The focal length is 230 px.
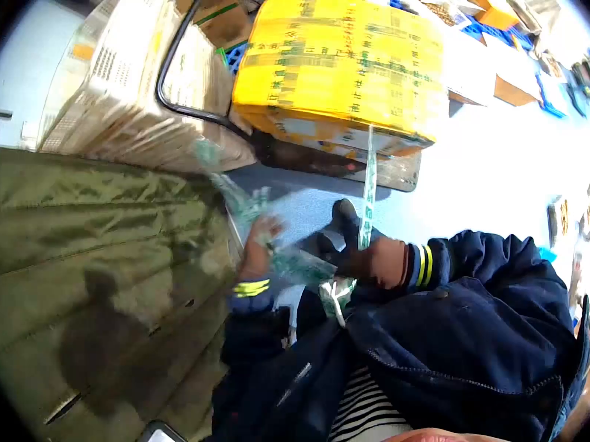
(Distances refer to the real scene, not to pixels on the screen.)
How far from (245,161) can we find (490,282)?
1.081 metres

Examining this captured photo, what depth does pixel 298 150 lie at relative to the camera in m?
1.173

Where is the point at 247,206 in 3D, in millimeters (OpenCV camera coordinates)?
(-96, -30, 459)

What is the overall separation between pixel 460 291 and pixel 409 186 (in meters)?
1.031

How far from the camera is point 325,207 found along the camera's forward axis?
1308 millimetres

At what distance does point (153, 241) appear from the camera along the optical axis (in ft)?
2.413

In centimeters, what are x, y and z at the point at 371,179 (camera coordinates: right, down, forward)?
(16.1, -8.8, 45.2)

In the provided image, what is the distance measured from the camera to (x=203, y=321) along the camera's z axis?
0.774 m

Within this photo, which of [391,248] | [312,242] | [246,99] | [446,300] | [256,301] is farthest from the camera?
[312,242]

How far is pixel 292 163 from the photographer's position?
4.025ft

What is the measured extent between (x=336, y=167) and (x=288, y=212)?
1.273 feet

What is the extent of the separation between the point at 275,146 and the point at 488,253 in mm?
1083

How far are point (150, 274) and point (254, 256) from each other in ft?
1.561

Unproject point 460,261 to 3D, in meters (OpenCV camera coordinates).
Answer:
(0.241, 0.059, 0.264)

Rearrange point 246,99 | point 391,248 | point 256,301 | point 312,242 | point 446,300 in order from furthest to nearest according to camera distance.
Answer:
1. point 312,242
2. point 246,99
3. point 256,301
4. point 391,248
5. point 446,300

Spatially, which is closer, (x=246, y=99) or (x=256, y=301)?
(x=256, y=301)

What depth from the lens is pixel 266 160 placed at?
47.14 inches

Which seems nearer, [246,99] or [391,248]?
[391,248]

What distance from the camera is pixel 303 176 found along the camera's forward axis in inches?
50.90

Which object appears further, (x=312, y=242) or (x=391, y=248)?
(x=312, y=242)

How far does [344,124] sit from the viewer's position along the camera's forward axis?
532mm

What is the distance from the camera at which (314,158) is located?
1.174m

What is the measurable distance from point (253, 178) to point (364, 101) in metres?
0.911
